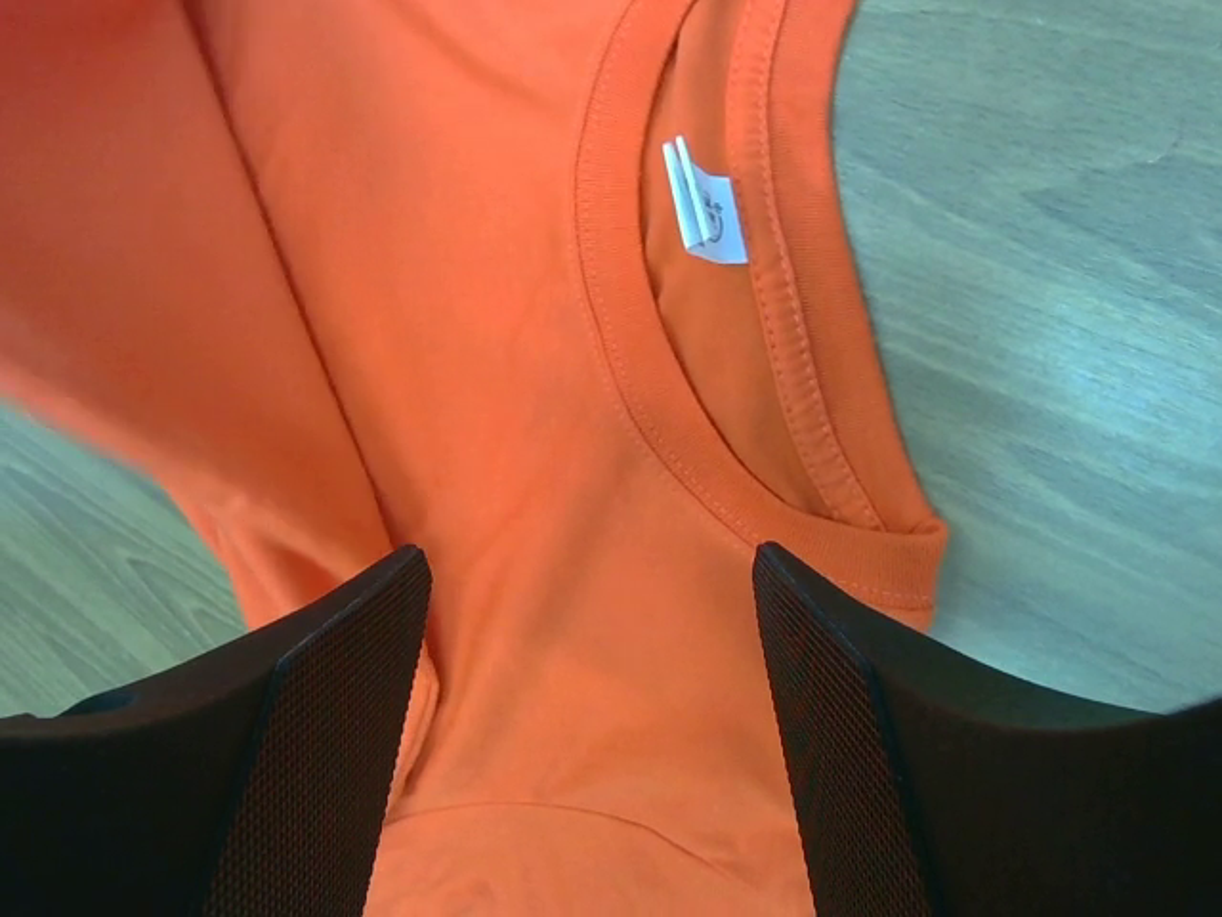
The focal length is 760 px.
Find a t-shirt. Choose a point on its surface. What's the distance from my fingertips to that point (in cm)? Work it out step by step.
Where the fingertips would meet: at (588, 562), depth ≈ 14.9 cm
T-shirt: at (346, 266), depth ≈ 27.2 cm
Ahead = object depth − fingertip depth = 27.2 − 14.9 = 12.3 cm
Right of the fingertips ≈ -9.2 cm
Down from the fingertips ≈ -9.1 cm
Straight-line distance = √(ahead² + right² + down²) = √(12.3² + (-9.2)² + (-9.1)²) = 17.9 cm
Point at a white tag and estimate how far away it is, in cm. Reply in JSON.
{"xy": [711, 230], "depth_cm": 19.5}
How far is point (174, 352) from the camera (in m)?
0.251
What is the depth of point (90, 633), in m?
0.366
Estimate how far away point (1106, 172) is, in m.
0.177
